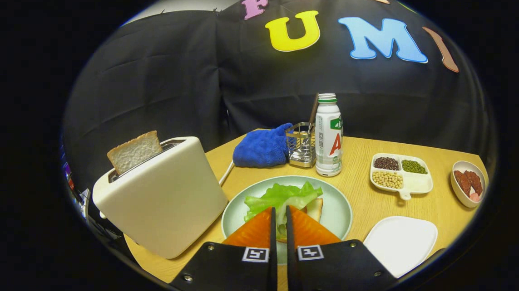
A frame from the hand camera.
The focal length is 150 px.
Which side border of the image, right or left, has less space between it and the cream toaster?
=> left
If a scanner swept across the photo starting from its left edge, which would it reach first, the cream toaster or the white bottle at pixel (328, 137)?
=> the cream toaster
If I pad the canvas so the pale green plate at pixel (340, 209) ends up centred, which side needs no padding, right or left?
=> left
